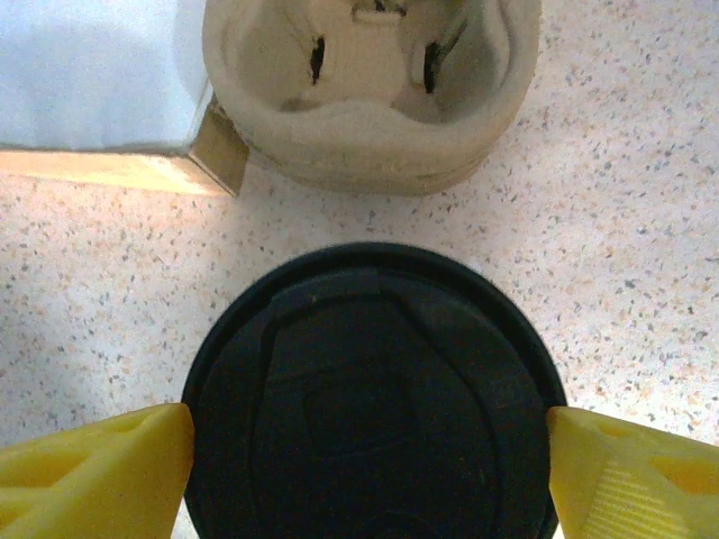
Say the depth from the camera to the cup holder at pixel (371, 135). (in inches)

5.2

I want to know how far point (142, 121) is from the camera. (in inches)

7.1

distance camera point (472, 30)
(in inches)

5.6

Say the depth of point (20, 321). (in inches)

8.6

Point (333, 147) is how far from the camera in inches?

5.2

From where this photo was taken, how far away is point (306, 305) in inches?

3.5

